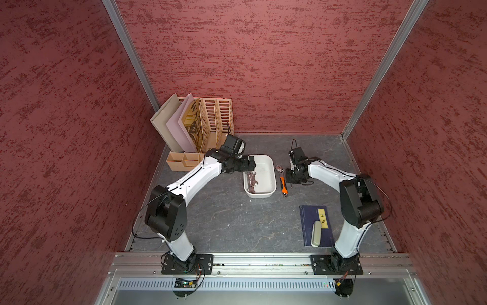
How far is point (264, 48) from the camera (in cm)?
84.2
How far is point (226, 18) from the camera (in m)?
0.753
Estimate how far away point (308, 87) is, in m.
1.001
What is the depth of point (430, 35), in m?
0.688
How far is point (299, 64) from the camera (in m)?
0.905
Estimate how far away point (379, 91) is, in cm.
95.6
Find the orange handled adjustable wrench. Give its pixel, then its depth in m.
(284, 191), 0.961 m
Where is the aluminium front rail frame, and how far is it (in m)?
(235, 278), 0.744 m
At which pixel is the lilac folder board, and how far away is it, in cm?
(174, 126), 90.9 cm
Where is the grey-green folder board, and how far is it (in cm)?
(159, 121), 89.0 cm
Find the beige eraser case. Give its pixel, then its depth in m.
(316, 238), 0.796 m
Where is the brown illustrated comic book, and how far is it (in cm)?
(193, 119), 101.1 cm
